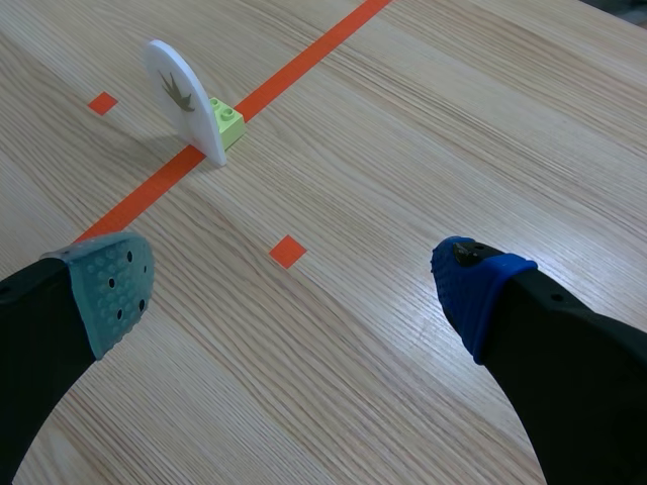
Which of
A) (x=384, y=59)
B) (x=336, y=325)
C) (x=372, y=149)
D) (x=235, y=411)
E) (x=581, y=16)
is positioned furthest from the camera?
(x=581, y=16)

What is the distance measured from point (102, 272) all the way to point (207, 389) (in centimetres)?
17.2

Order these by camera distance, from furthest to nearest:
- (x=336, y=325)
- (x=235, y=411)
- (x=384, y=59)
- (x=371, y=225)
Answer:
(x=384, y=59)
(x=371, y=225)
(x=336, y=325)
(x=235, y=411)

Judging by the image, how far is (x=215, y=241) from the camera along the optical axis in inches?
11.42

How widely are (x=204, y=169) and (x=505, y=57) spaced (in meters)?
0.298

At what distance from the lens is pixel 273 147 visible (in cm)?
32.7

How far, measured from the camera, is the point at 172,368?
25.3cm

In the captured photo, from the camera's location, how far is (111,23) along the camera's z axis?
389 millimetres

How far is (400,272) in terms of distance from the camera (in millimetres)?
281

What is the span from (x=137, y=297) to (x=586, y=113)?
38.5cm

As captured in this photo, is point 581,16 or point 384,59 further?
point 581,16

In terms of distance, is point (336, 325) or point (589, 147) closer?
point (336, 325)

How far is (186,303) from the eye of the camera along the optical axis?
0.270m

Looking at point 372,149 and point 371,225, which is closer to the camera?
point 371,225

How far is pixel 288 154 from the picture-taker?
0.324 m

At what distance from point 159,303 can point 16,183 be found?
16.4cm

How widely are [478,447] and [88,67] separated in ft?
1.457

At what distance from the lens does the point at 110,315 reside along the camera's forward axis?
10.3 centimetres

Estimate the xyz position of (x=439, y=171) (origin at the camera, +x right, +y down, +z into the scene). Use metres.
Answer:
(0.088, -0.056, 0.318)

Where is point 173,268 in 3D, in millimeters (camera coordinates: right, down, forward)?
(-111, 20, 281)

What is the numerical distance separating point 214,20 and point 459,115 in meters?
0.259

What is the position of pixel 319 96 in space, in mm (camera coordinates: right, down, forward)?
(-9, -128, 350)

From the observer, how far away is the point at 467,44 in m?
0.379
